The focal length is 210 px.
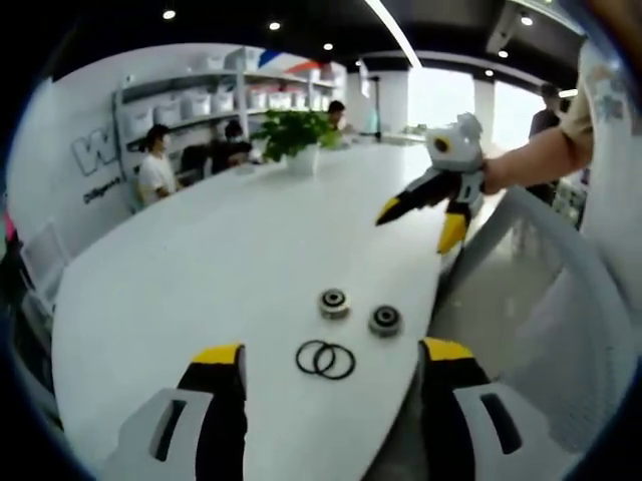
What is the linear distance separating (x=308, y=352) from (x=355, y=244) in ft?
0.769

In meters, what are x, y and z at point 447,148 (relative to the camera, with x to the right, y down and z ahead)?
(0.154, -0.125, 0.221)

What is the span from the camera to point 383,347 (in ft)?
0.730

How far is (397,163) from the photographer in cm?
101.0

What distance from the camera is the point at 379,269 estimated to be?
13.43 inches

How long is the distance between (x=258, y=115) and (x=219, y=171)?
1077mm

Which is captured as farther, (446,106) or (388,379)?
(446,106)

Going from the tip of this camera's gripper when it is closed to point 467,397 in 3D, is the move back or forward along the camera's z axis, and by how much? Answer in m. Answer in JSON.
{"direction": "back", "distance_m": 0.067}

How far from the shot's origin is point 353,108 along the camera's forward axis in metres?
4.022

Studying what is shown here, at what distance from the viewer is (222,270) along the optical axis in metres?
0.358

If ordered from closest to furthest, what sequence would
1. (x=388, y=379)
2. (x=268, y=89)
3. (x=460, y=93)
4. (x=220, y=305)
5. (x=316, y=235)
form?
1. (x=388, y=379)
2. (x=220, y=305)
3. (x=316, y=235)
4. (x=268, y=89)
5. (x=460, y=93)

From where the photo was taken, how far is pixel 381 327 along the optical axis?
0.226 m

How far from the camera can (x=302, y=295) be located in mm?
301

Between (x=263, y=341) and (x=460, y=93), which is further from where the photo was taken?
(x=460, y=93)

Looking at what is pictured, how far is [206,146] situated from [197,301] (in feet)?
6.798

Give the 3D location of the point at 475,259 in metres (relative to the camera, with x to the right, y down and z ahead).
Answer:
(0.218, 0.019, 0.259)

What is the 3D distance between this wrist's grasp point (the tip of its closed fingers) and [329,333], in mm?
139

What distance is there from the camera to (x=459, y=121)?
20.0cm

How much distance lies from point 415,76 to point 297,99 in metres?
2.889

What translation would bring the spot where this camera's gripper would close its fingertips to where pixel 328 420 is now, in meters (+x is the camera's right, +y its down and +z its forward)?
(-0.003, 0.109, 0.039)

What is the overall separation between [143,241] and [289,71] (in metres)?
3.733

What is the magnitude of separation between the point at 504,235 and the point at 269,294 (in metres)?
0.347

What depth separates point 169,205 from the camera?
735 millimetres

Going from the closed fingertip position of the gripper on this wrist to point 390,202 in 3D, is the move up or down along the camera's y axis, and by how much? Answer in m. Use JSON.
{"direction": "up", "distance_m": 0.120}

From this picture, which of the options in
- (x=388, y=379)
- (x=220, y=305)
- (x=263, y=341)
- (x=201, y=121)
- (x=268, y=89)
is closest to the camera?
(x=388, y=379)

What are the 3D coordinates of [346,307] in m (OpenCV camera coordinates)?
(0.024, 0.076, 0.257)
